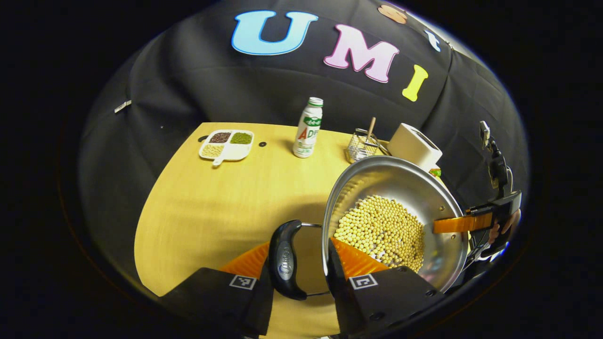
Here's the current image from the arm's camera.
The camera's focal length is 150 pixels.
**Which one is deeper in the image, the point at (289, 183) or the point at (334, 133)?
1. the point at (289, 183)
2. the point at (334, 133)**
2

**hey which is further back, the point at (218, 229) or the point at (343, 207)
1. the point at (343, 207)
2. the point at (218, 229)**
2

**Distance of the point at (360, 145) from the lens?
1. 73.5 cm
2. 44.2 cm**
2

**How distant is the point at (218, 229) from the point at (213, 234)?
1. 1.7 cm
2. 2.9 cm**
1

**Depth estimate for the point at (213, 234), please.
1. 44.4 cm
2. 11.9 cm
3. 23.0 cm**
3

**Calculate the distance from the point at (173, 143) to the point at (334, 133).
1. 160.1 cm
2. 37.9 cm
3. 329.1 cm
4. 77.9 cm**
4

**Say how far the point at (289, 183) is from the point at (343, 207).
1. 19.0 cm
2. 47.8 cm
3. 75.8 cm
4. 30.1 cm**
1

**Along the viewing direction, how far away is the point at (173, 143)?
1. 18.3 cm
2. 30.9 cm
3. 52.2 cm**
3

